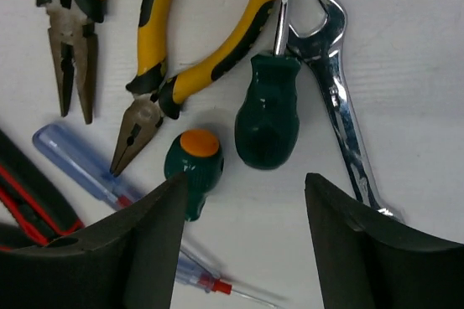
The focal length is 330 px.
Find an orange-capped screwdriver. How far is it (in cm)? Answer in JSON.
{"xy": [193, 166], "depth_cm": 17.9}
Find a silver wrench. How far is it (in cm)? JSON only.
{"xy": [341, 94], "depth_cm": 17.7}
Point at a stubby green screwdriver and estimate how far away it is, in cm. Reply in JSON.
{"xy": [266, 115], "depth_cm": 16.2}
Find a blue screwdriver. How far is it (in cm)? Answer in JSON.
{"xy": [77, 157], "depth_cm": 20.9}
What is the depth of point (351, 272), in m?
0.08
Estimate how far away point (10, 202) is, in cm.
23.1
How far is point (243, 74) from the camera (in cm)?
18.2
